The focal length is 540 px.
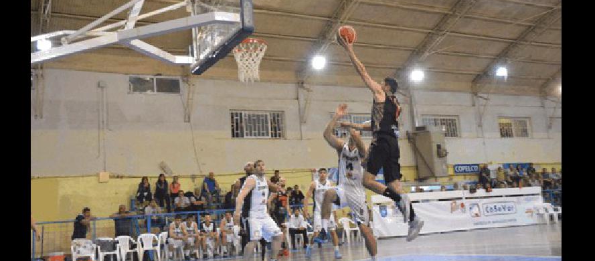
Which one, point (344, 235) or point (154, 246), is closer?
point (154, 246)

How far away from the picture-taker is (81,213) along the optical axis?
1570 centimetres

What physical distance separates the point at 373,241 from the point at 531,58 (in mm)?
18487

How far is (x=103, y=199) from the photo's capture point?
1617 cm

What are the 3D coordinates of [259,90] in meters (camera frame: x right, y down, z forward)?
(-1.35, -1.41, 19.12)

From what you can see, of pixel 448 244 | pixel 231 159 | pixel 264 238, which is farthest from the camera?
pixel 231 159

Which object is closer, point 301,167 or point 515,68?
point 301,167

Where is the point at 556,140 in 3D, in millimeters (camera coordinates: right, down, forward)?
(12431, 465, 25910)

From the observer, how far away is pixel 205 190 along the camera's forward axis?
660 inches

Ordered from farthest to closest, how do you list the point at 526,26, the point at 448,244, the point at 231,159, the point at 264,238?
1. the point at 526,26
2. the point at 231,159
3. the point at 448,244
4. the point at 264,238

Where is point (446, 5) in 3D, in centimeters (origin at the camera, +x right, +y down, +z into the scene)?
(529, -447, 1914)

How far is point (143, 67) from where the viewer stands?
17.3m

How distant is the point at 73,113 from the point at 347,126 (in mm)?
10982

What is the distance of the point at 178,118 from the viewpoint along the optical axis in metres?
17.6

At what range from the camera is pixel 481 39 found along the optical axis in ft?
69.8

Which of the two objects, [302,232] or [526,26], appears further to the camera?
[526,26]

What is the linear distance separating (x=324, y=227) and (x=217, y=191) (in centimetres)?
785

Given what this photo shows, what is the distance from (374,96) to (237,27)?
7.17 ft

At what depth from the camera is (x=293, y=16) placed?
17.5 metres

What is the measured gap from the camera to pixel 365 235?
26.4 feet

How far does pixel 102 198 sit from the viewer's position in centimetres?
1615

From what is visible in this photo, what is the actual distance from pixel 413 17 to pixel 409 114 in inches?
174

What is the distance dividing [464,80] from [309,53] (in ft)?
26.3
